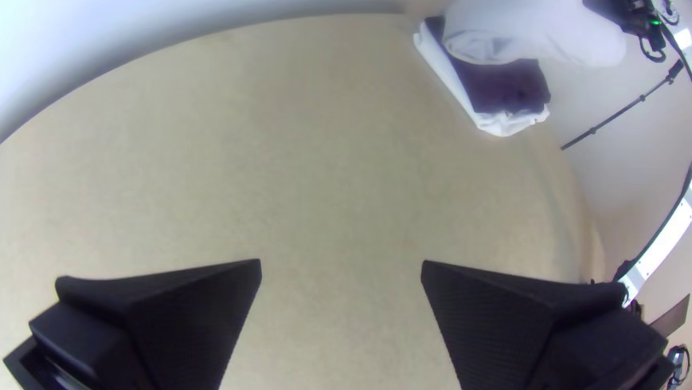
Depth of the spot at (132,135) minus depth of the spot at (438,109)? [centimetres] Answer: Approximately -15.9cm.
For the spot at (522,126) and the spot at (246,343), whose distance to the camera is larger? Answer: The spot at (522,126) is further away.
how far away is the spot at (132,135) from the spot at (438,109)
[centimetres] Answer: Looks like 37.1cm.
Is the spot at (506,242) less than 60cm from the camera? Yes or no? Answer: Yes
